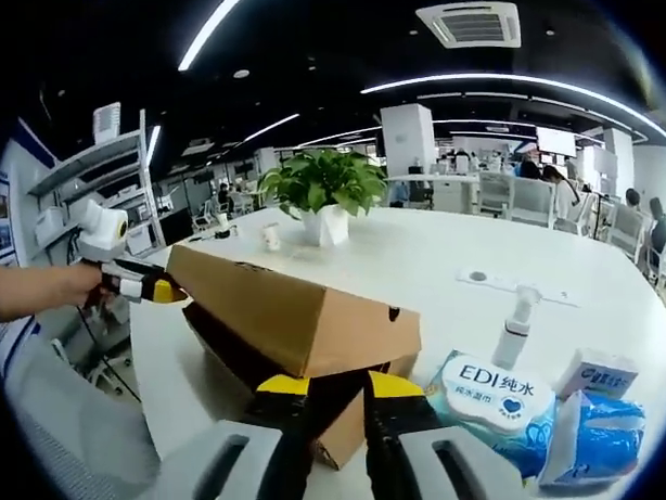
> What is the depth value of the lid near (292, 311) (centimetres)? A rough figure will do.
The lid near (292, 311) has a depth from the camera of 10 centimetres.
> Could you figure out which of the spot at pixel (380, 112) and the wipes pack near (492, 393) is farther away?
From the camera's viewpoint, the farther of the spot at pixel (380, 112) and the wipes pack near (492, 393) is the spot at pixel (380, 112).
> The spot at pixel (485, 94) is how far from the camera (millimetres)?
Relative to the camera, the spot at pixel (485, 94) sits at a depth of 3415 millimetres.
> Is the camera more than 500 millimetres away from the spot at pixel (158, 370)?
no
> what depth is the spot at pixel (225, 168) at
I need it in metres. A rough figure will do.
Looking through the camera, the spot at pixel (225, 168) is about 5.99 metres away.
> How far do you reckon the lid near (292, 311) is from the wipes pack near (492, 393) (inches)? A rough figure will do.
A string stretched from the lid near (292, 311) to the wipes pack near (492, 393) would measure 7 inches.
